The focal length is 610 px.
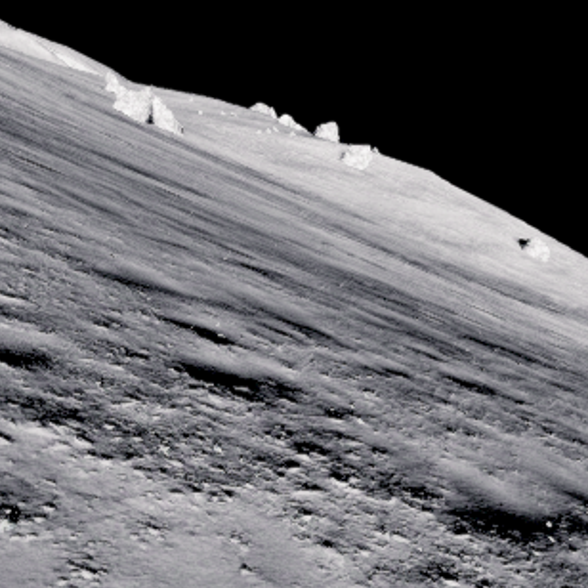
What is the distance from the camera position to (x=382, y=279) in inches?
690

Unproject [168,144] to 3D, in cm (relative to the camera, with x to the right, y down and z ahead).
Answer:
(-786, -952, 4489)

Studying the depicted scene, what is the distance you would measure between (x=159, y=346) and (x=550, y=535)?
3.05 meters

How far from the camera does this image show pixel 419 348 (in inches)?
345

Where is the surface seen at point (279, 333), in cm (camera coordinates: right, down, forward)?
(-12, 44, 643)

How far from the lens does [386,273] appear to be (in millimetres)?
20122

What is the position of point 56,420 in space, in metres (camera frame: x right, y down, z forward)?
(-1.08, 0.61, 3.01)

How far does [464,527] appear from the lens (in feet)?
10.9

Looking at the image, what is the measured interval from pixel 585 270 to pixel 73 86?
193 feet

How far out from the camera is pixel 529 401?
798 centimetres

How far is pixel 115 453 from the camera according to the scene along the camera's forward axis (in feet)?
9.47

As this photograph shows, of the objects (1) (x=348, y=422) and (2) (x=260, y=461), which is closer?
(2) (x=260, y=461)

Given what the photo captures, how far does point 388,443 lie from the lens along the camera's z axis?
4.30m

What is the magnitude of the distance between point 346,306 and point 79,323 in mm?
5955

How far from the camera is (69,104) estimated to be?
4004 centimetres

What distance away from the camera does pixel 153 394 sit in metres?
3.73

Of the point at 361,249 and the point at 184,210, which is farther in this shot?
the point at 361,249

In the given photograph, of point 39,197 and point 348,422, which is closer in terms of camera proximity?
point 348,422

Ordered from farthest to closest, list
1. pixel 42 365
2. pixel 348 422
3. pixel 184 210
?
pixel 184 210 > pixel 348 422 > pixel 42 365

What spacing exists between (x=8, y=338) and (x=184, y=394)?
39.1 inches

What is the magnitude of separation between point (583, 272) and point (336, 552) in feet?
260

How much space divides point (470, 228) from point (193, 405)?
6973 cm

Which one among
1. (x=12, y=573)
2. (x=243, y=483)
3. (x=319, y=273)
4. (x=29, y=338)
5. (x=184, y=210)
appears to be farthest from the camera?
(x=184, y=210)
